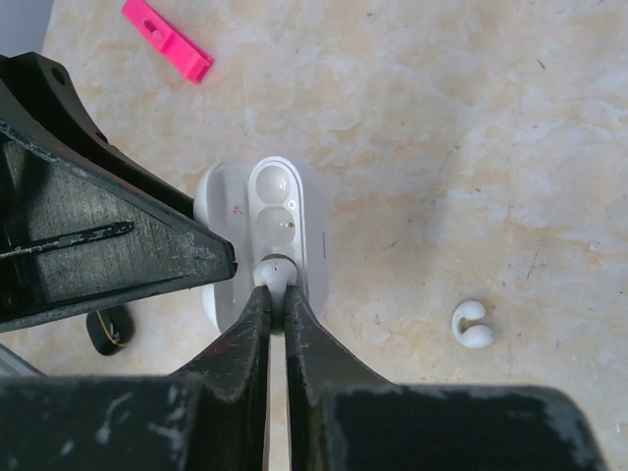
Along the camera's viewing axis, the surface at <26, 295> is 14 cm out.
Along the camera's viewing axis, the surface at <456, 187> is 28 cm out.
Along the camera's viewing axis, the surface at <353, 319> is 30 cm out.
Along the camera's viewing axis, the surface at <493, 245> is 27 cm out.
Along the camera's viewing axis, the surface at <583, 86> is 26 cm out.
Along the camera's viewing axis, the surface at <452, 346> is 27 cm out.
